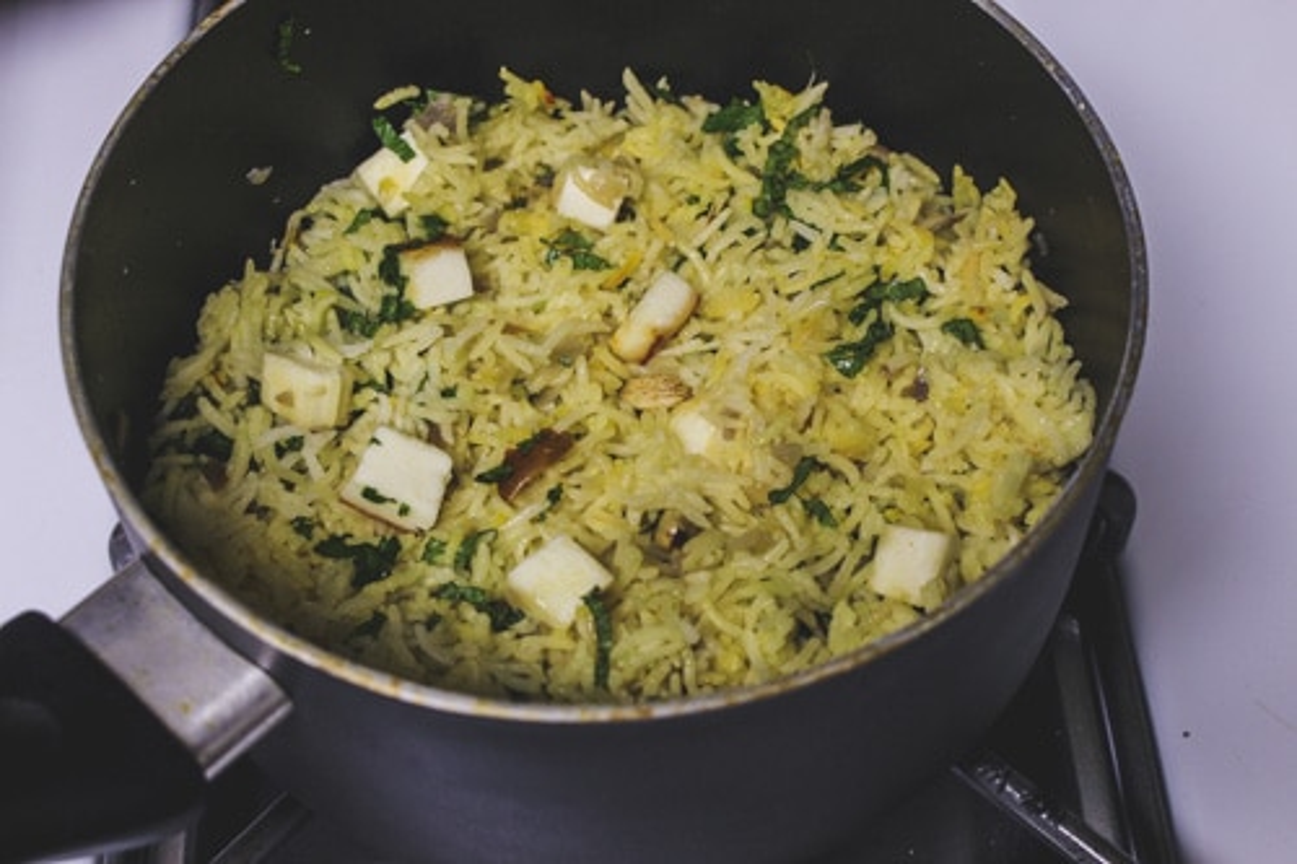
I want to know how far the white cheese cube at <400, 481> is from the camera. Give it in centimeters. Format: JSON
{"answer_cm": 46}
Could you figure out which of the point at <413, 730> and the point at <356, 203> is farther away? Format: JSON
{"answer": "point at <356, 203>"}
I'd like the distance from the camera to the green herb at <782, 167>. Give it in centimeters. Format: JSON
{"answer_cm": 51}
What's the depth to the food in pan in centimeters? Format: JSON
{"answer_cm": 49}
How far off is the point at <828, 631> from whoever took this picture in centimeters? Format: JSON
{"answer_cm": 45}
